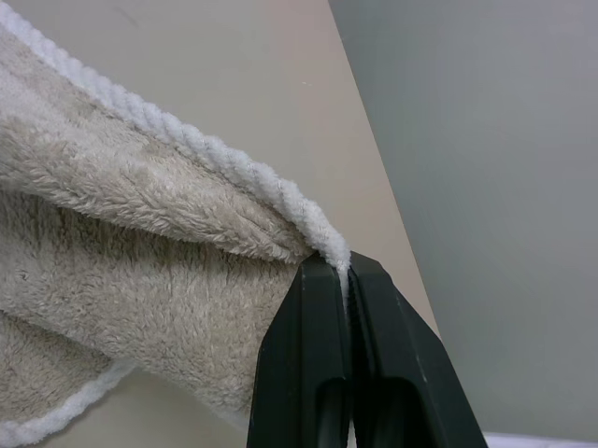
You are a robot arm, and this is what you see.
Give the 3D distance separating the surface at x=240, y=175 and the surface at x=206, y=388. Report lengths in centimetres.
5.3 cm
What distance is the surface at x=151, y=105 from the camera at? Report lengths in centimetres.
Its depth is about 11.0 cm.
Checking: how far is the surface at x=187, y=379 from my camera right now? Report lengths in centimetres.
It's 9.2 cm away.
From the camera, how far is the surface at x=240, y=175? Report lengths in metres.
It's about 0.094 m away.
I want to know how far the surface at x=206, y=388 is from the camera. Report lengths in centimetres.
It's 9.0 cm away.
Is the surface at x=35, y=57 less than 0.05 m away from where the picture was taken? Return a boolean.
false
